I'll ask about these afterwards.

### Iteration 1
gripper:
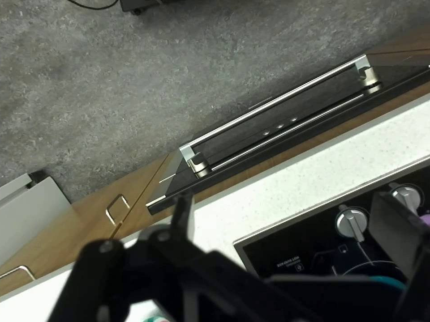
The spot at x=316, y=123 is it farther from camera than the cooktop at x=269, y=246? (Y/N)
Y
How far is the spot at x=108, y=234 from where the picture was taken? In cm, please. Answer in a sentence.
I'd say 66.7 cm.
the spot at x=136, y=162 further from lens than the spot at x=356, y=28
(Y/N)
Y

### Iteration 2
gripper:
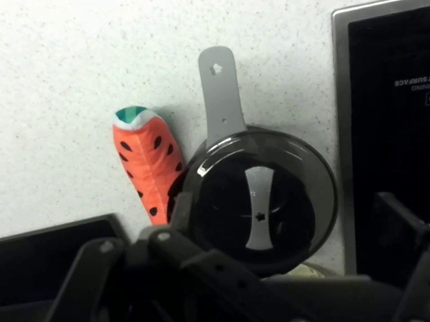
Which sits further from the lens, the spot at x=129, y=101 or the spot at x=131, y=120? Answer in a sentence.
The spot at x=129, y=101 sits farther back.
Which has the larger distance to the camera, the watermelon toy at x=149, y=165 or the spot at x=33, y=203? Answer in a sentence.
The spot at x=33, y=203 is the farther one.
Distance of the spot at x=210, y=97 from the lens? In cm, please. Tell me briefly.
About 21.2 cm from the camera.
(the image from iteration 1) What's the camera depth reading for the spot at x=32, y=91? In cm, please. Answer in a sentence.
It's roughly 133.6 cm from the lens.

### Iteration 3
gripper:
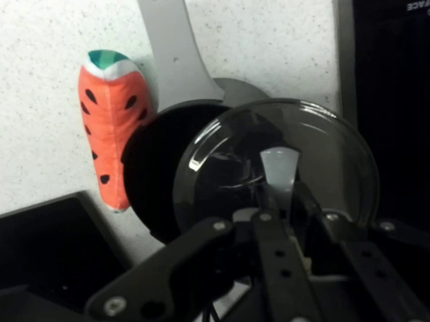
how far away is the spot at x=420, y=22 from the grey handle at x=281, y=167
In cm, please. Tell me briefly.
Around 14.5 cm.
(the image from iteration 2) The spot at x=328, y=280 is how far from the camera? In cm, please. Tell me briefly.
Roughly 9.4 cm.

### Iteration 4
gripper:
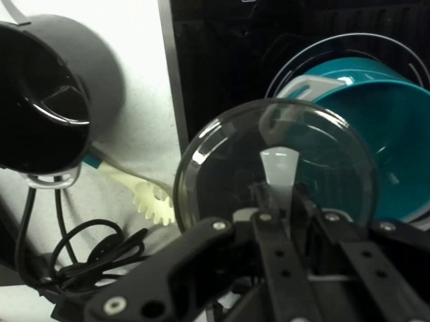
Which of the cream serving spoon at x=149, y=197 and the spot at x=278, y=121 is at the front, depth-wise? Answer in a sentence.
It's the spot at x=278, y=121.
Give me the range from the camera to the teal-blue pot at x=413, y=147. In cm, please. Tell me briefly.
Around 24.3 cm.
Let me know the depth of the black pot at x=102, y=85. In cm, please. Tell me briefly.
25.5 cm, roughly.

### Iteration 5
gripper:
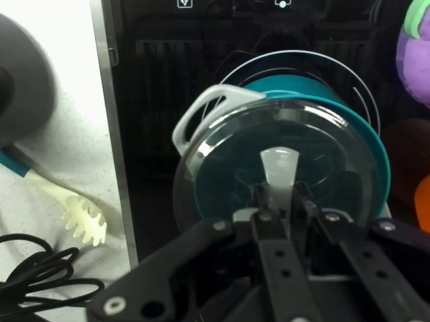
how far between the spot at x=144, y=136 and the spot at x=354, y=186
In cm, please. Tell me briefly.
Close to 17.9 cm.
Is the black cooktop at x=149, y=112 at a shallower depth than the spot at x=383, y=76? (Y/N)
N
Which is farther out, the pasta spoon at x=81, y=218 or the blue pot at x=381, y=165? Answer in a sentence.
My answer is the pasta spoon.
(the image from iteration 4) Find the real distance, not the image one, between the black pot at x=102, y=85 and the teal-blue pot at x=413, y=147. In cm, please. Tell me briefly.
Just about 24.0 cm.
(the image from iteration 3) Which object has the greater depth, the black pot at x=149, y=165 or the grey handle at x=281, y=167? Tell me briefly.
The black pot, I'd say.
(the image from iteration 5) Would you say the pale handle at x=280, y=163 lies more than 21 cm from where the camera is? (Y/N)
N
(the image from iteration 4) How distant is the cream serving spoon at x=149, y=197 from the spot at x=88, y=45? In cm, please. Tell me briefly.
Looks like 16.0 cm.
